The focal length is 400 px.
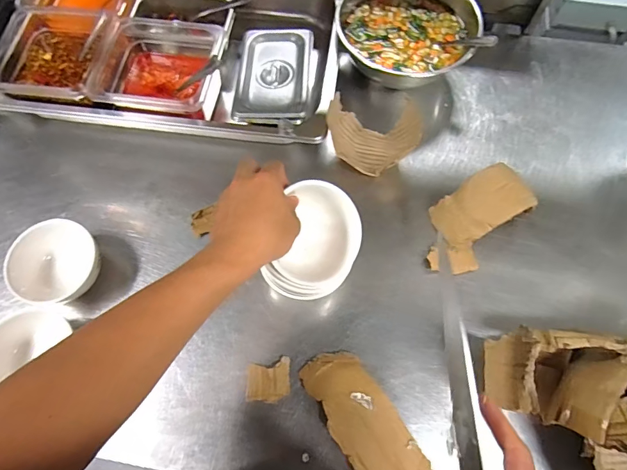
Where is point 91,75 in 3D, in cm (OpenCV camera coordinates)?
(-31.6, -22.6, 55.2)

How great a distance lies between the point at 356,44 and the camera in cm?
62.0

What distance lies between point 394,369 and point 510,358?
139 mm

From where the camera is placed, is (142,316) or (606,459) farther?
(606,459)

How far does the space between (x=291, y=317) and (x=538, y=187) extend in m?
0.402

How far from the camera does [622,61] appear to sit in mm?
719

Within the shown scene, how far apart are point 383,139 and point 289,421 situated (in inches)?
16.38

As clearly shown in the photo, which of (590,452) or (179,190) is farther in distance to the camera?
(179,190)

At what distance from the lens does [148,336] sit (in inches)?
11.47

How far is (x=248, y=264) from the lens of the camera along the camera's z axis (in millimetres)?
340

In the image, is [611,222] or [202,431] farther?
[611,222]

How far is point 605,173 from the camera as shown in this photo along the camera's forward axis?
60.9 centimetres

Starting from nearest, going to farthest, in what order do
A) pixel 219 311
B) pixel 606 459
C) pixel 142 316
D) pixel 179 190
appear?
pixel 142 316, pixel 606 459, pixel 219 311, pixel 179 190

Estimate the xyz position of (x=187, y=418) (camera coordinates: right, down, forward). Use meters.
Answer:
(-0.152, 0.220, 0.472)

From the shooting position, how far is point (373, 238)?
1.873 feet

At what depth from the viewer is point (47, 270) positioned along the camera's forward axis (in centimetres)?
50.7

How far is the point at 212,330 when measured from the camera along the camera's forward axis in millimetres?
511

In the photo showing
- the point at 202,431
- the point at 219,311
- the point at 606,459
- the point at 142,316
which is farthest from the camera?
the point at 219,311

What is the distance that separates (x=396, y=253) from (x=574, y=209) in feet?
0.865

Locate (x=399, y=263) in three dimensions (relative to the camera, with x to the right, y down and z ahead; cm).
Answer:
(11.4, 3.9, 54.6)

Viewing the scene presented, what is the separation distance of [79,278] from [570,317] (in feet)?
2.015

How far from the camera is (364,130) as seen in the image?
62.5cm

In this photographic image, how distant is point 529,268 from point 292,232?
0.347m
